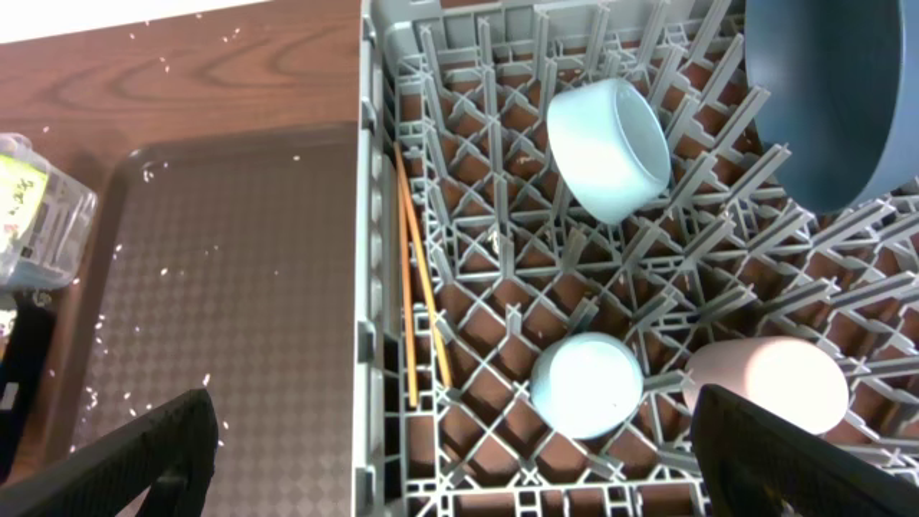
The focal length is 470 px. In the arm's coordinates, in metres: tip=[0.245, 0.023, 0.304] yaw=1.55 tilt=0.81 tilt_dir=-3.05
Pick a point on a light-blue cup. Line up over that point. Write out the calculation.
Light-blue cup: pixel (585, 381)
Going straight down, the gripper lands at: (500, 436)
Gap right in the image ~ 0.056 m
Gap up in the image ~ 0.032 m
Image right, in the arm's axes = (cos(yaw), sin(yaw)) = (cos(1.55), sin(1.55)) = (0.021, 1.000)
Image up, in the arm's axes = (-sin(yaw), cos(yaw)) = (-1.000, 0.021)
Move = gap right * image right + gap up * image up = 0.056 * (0.021, 1.000) + 0.032 * (-1.000, 0.021) = (-0.031, 0.057) m
Target = tip + move = (0.245, 0.023) + (-0.031, 0.057) = (0.214, 0.080) m
Distance to move = sqrt((-0.031)**2 + 0.057**2) = 0.065 m
Lined up already (within 0.02 m)? 0.065 >= 0.02, so no
